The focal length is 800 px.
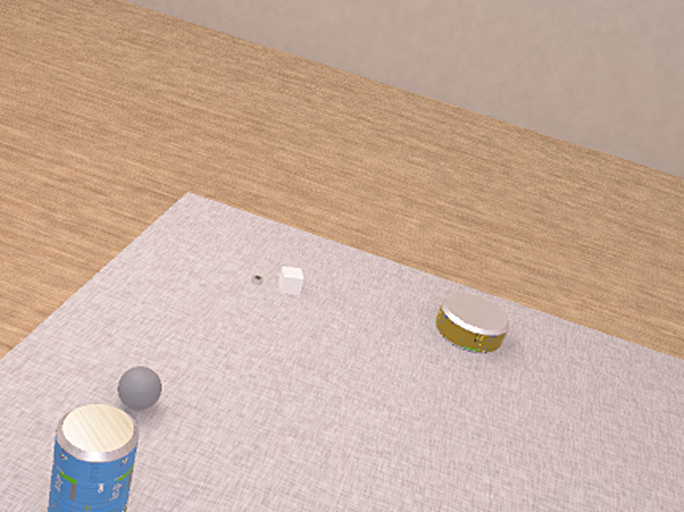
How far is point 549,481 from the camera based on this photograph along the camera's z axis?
2.600 feet

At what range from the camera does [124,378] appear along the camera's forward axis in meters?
0.712

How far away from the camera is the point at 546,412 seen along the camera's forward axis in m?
0.890

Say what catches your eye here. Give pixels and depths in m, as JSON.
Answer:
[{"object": "can", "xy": [472, 322], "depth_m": 0.947}, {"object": "ball", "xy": [140, 387], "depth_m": 0.706}]

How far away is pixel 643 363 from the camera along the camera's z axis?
40.80 inches

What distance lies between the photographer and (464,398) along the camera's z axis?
0.873 m

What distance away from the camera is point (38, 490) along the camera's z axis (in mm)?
622

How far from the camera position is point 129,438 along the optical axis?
0.513 m
